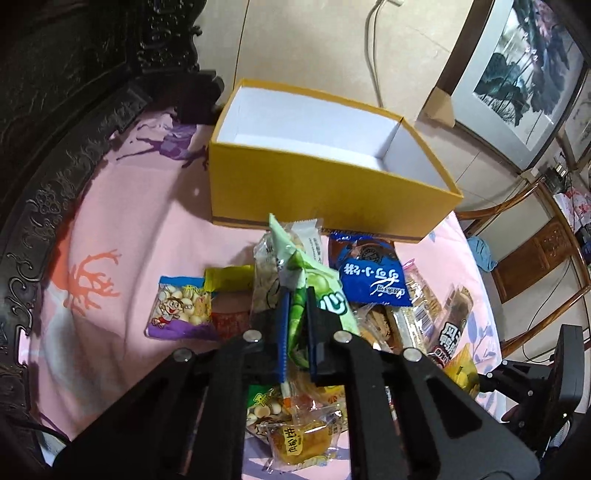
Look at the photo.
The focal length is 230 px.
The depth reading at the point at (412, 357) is 61mm.
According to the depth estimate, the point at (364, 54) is 364mm from the camera.
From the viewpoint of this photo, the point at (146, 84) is 302mm away.
